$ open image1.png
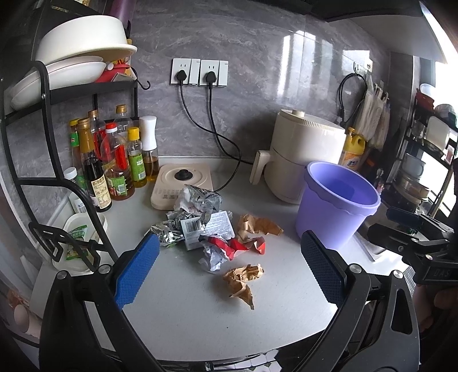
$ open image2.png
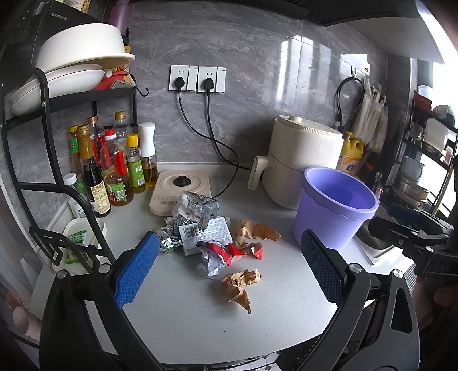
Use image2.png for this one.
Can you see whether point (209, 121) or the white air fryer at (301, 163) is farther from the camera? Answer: point (209, 121)
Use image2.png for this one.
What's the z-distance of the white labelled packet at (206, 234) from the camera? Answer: approx. 35.5 centimetres
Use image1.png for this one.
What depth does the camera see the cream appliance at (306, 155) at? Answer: approx. 42.5 centimetres
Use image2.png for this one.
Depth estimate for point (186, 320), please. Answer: approx. 21.7 centimetres
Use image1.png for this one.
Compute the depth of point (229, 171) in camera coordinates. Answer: approx. 64.9 centimetres
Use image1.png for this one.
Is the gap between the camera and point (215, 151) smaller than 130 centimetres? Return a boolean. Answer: true
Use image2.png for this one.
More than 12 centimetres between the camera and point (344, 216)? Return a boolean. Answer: true
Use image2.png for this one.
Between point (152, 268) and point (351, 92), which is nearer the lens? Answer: point (152, 268)
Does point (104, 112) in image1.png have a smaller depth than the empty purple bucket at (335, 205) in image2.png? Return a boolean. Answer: false
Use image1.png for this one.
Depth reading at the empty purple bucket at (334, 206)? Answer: approx. 27.4 centimetres
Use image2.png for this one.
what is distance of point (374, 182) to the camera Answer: approx. 61.8 centimetres
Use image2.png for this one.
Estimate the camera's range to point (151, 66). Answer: approx. 42.4 centimetres
